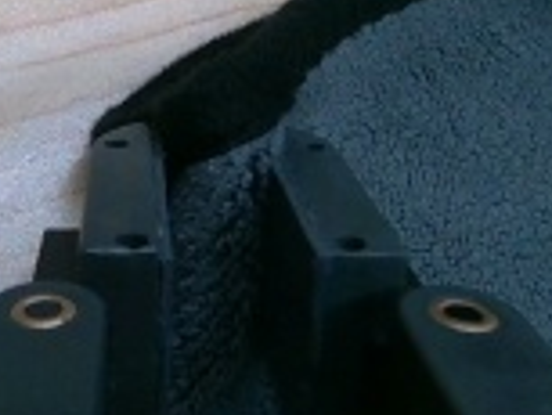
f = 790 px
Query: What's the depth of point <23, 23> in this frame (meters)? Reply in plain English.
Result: Point <23, 23> sits 0.121 m from the camera.
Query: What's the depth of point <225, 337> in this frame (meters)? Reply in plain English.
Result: Point <225, 337> sits 0.091 m from the camera.
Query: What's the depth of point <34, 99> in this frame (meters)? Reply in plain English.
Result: Point <34, 99> sits 0.116 m from the camera.
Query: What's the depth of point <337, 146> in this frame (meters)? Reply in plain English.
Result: Point <337, 146> sits 0.122 m from the camera.
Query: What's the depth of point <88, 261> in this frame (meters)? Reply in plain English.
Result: Point <88, 261> sits 0.072 m from the camera.
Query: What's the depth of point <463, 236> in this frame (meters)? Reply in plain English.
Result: Point <463, 236> sits 0.127 m from the camera.
